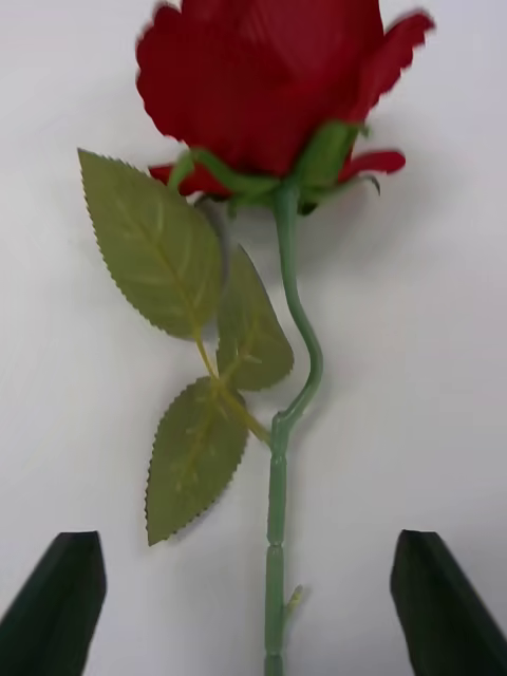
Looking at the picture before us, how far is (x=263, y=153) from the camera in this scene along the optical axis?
13.2 cm

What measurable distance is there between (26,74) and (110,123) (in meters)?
0.049

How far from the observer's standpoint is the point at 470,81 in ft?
0.611

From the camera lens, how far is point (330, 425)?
157 millimetres

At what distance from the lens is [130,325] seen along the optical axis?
0.545ft

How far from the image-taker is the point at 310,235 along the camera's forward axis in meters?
0.172

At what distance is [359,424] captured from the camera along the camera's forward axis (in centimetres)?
15.7

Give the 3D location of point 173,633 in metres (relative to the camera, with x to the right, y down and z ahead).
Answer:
(-0.027, 0.104, 0.144)

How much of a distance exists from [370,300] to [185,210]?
8.0 cm

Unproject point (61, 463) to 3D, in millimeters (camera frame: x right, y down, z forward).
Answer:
(-72, 47, 156)

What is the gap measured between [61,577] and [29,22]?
239 mm

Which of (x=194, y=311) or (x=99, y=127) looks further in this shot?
(x=99, y=127)

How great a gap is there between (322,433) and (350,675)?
8.2cm

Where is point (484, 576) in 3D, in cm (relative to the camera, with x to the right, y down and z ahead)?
(8.3, 8.5, 14.6)

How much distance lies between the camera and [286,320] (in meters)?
0.166

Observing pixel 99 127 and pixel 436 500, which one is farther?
pixel 99 127

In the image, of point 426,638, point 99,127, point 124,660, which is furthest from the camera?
point 99,127

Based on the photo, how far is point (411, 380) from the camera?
0.160 meters

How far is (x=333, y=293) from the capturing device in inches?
6.59

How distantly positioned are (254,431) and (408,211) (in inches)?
4.39

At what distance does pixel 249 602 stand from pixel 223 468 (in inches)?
1.86

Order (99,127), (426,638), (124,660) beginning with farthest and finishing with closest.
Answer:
1. (99,127)
2. (124,660)
3. (426,638)

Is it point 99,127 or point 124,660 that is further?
point 99,127
